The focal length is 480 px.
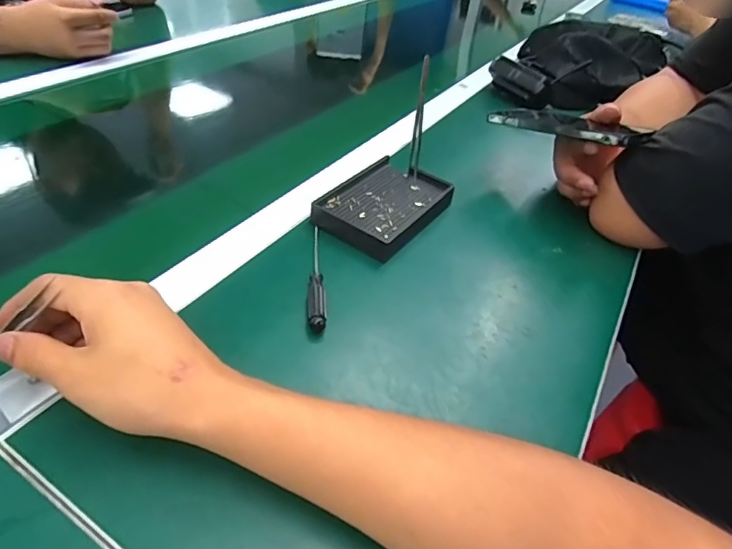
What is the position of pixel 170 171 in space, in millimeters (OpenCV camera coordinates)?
(-484, -255, 1198)

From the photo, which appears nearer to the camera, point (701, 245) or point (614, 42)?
point (701, 245)

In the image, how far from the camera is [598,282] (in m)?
0.457

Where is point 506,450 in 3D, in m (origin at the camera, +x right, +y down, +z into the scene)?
(0.072, 0.090, 0.246)

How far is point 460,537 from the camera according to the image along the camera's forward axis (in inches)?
8.80

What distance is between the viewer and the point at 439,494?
231mm

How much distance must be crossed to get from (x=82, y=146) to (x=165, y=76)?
9.31 inches

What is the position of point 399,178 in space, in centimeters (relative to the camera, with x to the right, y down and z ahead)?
(3.6, -10.5, 52.9)

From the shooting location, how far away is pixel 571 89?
0.760 m

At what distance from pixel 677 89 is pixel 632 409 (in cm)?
47.8

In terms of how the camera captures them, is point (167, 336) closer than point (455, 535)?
No

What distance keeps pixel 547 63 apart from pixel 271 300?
658 millimetres

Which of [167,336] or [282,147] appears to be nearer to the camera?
[167,336]

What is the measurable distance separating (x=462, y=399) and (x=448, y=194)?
244 mm

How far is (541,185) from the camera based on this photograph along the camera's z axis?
1.882 ft

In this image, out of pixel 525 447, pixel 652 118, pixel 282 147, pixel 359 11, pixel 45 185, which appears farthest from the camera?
pixel 282 147

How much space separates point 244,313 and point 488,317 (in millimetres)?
199

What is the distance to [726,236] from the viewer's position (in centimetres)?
44.0

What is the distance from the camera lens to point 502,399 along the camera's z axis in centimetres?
34.5

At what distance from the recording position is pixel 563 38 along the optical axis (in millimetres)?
779

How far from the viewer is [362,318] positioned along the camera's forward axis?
1.271 feet

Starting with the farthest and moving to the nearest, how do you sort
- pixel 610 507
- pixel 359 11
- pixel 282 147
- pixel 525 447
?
pixel 282 147, pixel 359 11, pixel 525 447, pixel 610 507

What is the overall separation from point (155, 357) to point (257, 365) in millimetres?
93
